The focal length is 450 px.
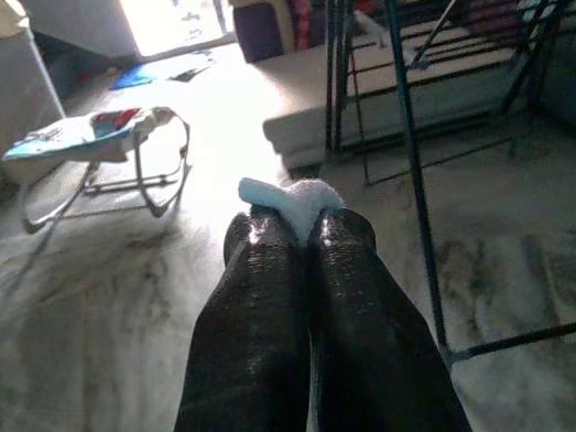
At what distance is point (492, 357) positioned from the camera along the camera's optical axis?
79.7 cm

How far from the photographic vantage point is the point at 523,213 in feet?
3.440

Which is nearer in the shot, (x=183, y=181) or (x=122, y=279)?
(x=122, y=279)

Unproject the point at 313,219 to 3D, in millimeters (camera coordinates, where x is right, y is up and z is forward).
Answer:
(5, -1, 87)

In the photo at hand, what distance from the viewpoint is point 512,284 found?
2.967 feet

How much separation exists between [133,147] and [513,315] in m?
0.986

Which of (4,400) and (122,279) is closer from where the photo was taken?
(4,400)

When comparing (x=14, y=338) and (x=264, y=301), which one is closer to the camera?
(x=264, y=301)

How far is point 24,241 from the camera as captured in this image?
4.360 ft

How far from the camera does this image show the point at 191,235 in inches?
47.35

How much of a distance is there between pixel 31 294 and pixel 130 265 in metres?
0.264

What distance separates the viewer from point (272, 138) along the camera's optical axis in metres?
1.291

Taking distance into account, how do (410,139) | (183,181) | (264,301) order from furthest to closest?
(183,181) → (410,139) → (264,301)

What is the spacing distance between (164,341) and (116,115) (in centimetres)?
92.4

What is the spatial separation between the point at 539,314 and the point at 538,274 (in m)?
0.097

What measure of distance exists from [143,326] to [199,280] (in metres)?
0.164

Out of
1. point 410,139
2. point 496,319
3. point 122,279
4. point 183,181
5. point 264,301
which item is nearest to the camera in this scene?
point 264,301

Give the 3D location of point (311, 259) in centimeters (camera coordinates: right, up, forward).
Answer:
(0.4, -0.7, 7.6)

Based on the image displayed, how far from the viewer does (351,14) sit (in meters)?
0.875

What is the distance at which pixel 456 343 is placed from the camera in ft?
2.718

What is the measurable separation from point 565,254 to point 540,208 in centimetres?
14.7

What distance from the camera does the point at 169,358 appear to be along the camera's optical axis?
0.903m

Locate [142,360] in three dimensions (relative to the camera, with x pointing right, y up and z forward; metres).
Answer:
(-0.297, -0.295, 0.909)
